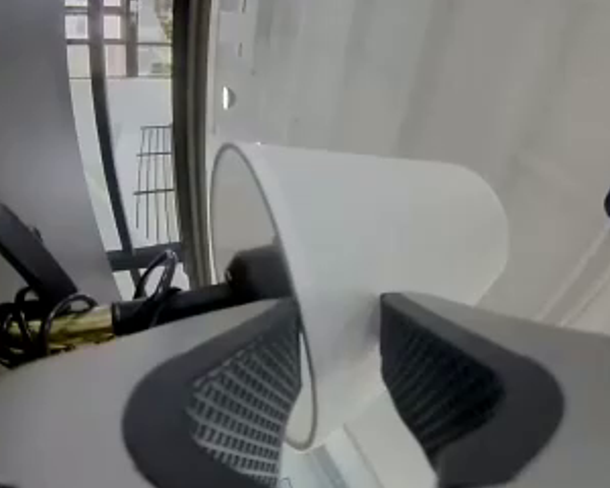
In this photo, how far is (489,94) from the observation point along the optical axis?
2.210m

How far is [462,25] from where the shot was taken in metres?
2.148

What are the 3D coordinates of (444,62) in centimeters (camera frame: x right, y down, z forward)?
(141.7, -176.6, 250.4)

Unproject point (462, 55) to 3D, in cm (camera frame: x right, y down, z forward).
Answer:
(151.1, -170.8, 229.0)

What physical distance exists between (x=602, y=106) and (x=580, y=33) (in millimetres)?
566

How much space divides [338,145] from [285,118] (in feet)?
5.337

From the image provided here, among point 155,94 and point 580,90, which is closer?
point 580,90

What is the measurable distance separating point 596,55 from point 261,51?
608.1cm

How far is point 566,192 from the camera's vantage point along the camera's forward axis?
6.177ft

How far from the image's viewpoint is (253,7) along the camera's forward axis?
4.632 metres

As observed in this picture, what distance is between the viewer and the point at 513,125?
2105 mm

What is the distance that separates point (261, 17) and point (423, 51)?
3.854 metres

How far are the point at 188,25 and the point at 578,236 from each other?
108.01 inches

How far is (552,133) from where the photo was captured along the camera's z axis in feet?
6.013

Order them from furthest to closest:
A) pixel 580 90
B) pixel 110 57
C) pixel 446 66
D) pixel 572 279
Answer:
1. pixel 110 57
2. pixel 446 66
3. pixel 572 279
4. pixel 580 90

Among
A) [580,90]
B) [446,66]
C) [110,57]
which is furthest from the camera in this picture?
[110,57]

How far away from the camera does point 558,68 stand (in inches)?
62.36

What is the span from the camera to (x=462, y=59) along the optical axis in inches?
90.76

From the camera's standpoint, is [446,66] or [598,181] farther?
[446,66]

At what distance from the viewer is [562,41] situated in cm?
146.2

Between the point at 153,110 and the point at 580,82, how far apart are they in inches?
278.99

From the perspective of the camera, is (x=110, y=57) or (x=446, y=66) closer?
(x=446, y=66)

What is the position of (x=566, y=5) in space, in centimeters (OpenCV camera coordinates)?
(192.8, -158.7, 129.9)
